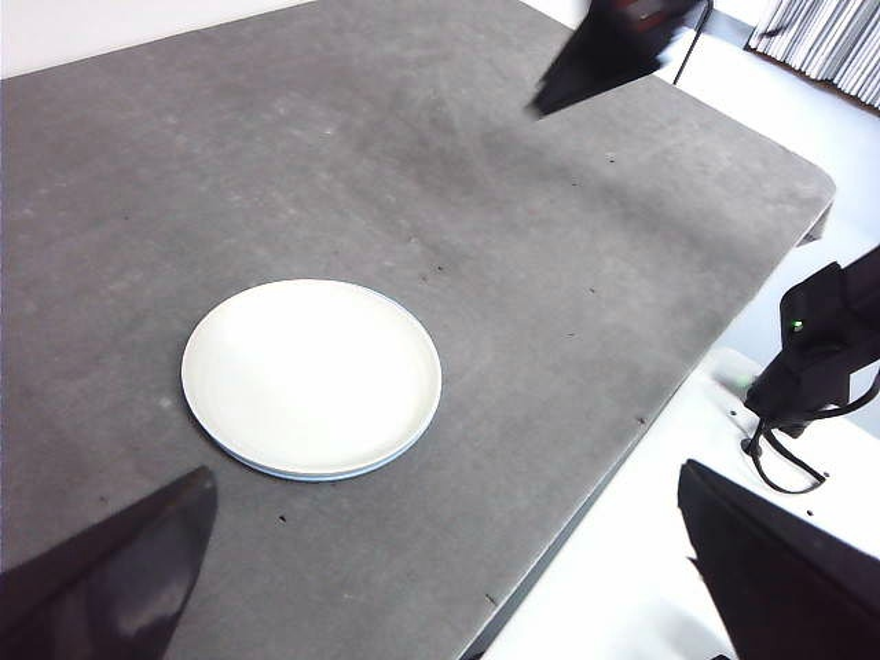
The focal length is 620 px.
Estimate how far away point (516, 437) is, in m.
0.53
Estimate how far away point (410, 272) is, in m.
0.64
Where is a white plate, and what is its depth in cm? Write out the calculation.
Location: (312, 376)
Endpoints: (182, 380), (440, 380)
Apparent span = 440 - 182 = 258 px
Real span ≈ 20.9 cm
Depth = focal length × real span / apparent span = 620 × 20.9 / 258 = 50.2 cm
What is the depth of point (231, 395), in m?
0.51
